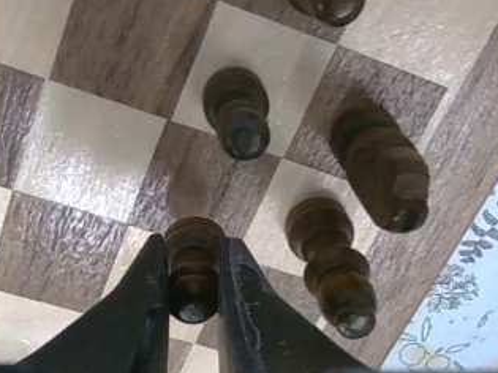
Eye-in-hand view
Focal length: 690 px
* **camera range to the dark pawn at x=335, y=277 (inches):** 6
